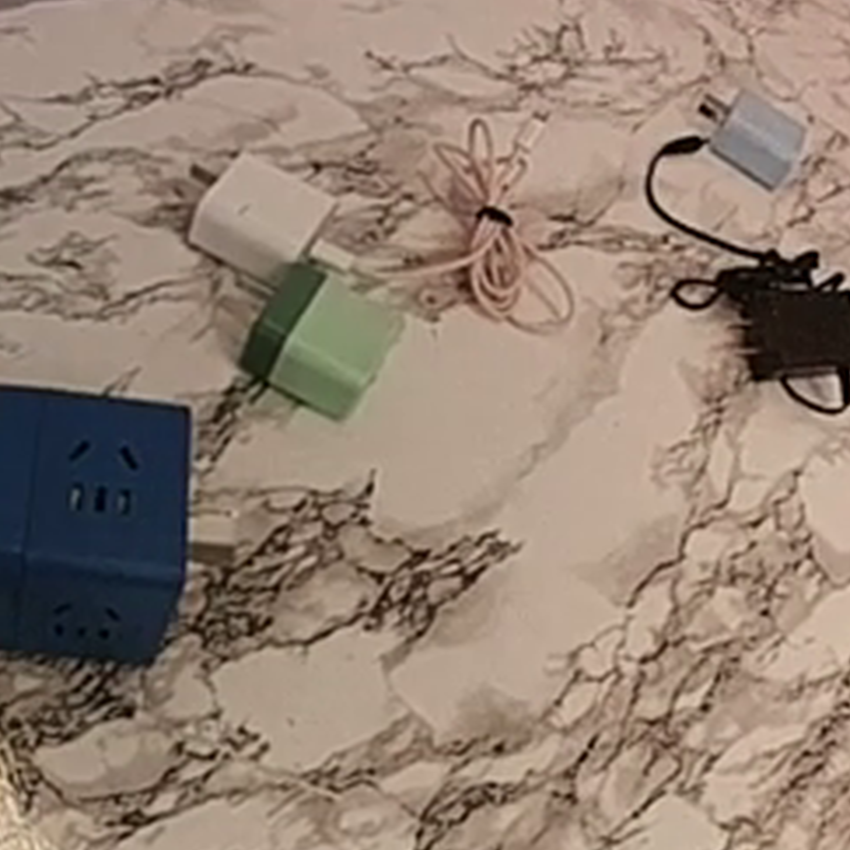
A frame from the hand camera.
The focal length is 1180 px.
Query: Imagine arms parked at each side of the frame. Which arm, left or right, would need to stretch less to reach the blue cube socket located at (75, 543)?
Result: left
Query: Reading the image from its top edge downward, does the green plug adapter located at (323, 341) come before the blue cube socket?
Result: yes
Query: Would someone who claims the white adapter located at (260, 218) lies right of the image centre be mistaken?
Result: yes
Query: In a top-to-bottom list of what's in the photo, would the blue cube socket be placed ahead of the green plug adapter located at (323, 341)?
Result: no
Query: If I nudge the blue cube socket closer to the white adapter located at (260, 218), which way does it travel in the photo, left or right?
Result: right
